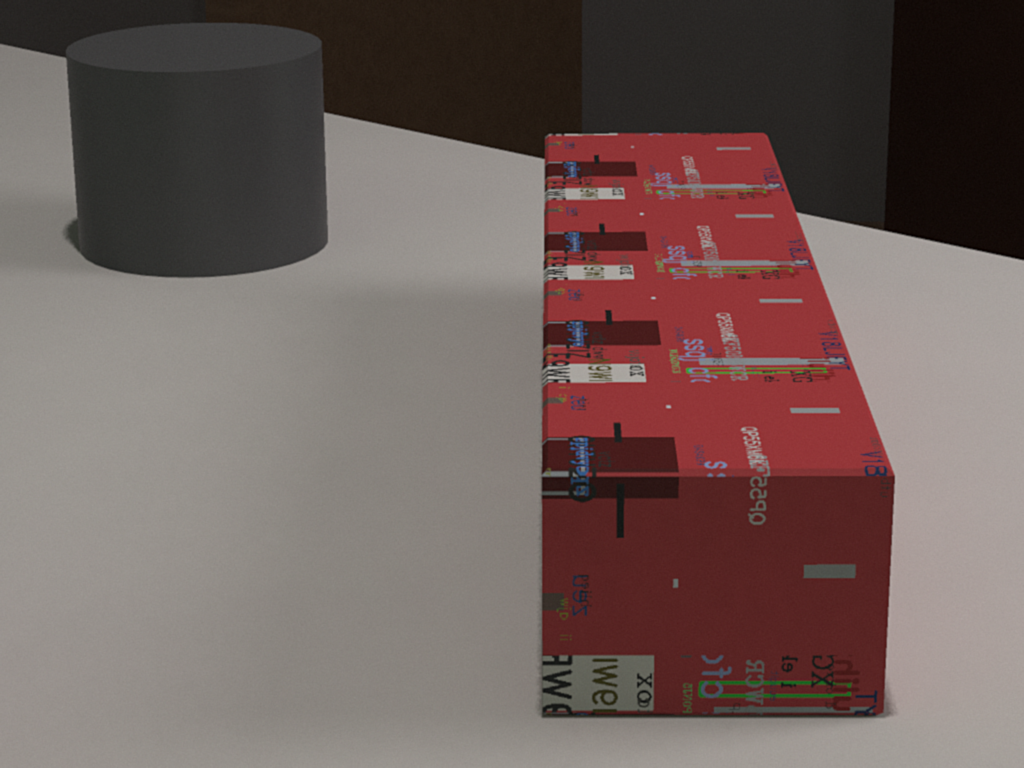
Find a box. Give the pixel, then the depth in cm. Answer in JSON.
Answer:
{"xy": [701, 444], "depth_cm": 32.1}

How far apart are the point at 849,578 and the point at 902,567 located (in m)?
0.057

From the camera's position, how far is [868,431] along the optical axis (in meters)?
0.325

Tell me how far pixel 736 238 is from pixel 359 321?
0.105 m

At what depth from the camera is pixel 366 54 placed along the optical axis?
101.30 inches

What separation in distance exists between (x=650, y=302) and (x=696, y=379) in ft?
0.126

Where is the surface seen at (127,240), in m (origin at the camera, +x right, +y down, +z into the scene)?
(-0.085, -0.032, 0.525)

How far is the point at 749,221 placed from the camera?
42.9 cm

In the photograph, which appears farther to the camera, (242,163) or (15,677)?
(242,163)

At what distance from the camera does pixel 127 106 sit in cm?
51.5

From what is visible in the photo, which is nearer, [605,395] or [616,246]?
[605,395]

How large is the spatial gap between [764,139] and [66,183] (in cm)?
20.2

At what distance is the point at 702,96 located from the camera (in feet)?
10.867

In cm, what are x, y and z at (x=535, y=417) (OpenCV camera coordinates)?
(0.4, 0.6, 43.8)

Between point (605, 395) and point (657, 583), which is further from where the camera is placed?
point (605, 395)

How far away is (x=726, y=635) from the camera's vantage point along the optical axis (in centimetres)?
32.0

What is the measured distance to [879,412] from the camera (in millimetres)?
439

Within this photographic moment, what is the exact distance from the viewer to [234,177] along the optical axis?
51.9cm
